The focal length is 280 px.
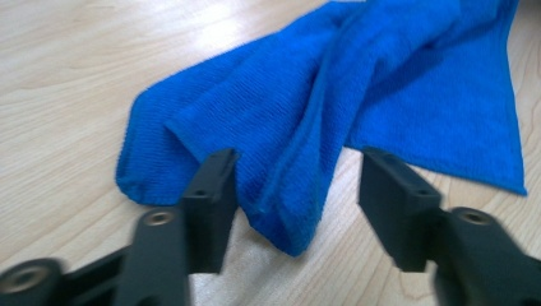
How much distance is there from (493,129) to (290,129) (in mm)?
130

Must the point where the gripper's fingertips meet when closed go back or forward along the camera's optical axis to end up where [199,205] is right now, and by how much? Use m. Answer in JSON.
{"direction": "back", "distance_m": 0.043}

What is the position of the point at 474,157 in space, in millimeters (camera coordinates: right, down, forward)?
(118, 3, 160)

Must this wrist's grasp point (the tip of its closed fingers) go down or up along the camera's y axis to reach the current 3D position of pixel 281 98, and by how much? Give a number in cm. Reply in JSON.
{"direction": "up", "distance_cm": 3.7}

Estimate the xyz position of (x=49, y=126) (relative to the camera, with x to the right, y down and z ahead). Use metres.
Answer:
(-0.130, -0.015, 0.161)

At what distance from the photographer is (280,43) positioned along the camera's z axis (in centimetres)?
17.3

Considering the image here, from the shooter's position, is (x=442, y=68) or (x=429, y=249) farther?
(x=442, y=68)

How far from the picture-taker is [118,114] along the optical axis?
0.17 metres

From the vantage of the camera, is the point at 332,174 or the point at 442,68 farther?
the point at 442,68

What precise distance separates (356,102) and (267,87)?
52 mm

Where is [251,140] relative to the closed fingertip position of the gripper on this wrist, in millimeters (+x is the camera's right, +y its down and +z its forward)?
(-19, -13, 20)

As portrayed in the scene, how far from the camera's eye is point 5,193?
0.453 ft

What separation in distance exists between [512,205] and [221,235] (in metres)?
0.16

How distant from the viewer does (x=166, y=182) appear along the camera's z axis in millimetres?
126

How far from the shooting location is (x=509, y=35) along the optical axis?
23.0 centimetres

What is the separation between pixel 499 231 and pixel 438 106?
0.463 feet

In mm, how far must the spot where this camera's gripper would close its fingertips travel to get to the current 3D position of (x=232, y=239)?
47

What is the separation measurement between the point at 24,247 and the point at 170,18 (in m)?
0.18

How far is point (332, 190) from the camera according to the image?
14.6 cm

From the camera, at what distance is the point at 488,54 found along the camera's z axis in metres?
0.21

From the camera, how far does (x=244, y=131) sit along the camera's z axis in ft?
0.45

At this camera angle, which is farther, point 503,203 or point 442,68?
point 442,68

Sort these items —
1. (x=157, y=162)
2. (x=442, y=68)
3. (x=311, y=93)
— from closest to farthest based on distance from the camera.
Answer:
1. (x=157, y=162)
2. (x=311, y=93)
3. (x=442, y=68)

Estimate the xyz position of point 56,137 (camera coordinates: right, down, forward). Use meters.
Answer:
(-0.122, -0.009, 0.157)

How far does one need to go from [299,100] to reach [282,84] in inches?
0.50

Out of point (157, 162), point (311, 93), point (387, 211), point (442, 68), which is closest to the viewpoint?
point (387, 211)

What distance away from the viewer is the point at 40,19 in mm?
214
